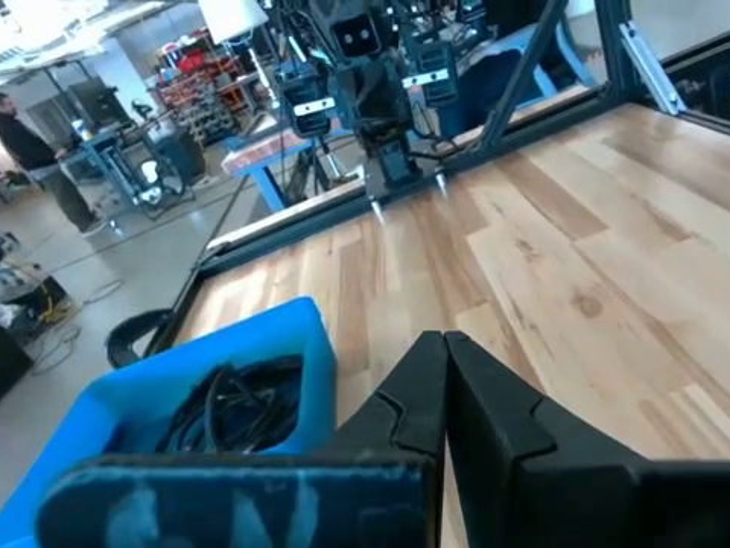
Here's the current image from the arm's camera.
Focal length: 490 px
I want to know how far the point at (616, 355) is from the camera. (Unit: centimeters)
The depth is 34.4 cm.

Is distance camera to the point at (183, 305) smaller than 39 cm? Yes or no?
No.

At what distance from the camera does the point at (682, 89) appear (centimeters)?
I'd estimate 70.6 cm.

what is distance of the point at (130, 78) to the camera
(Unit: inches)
It's about 189.2 in away.

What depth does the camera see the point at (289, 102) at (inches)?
Roughly 21.5 in from the viewpoint.

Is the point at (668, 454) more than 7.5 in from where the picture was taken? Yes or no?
Yes.

